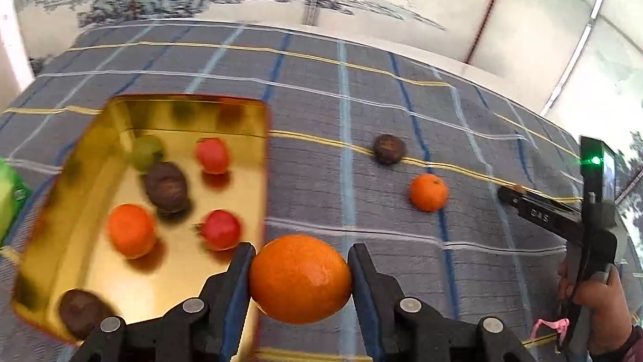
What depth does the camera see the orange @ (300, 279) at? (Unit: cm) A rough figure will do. 9 cm
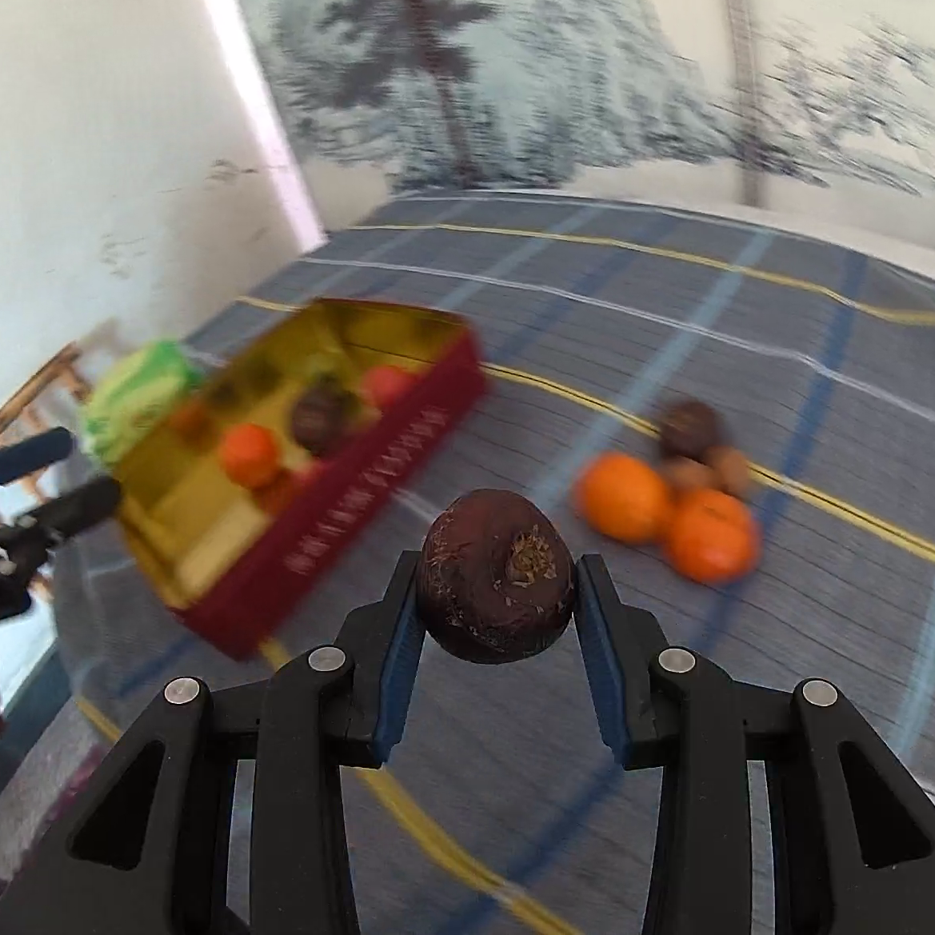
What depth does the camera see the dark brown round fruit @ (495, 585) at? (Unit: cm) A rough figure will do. 10 cm
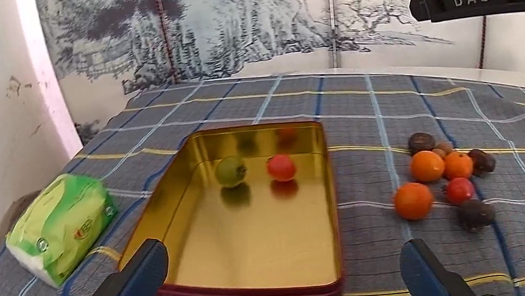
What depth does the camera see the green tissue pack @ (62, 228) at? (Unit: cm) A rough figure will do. 24 cm
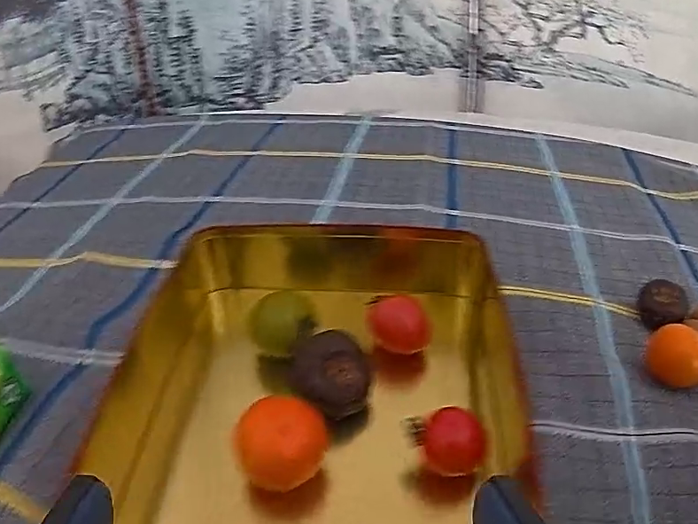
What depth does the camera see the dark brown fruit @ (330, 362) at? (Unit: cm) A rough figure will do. 26 cm
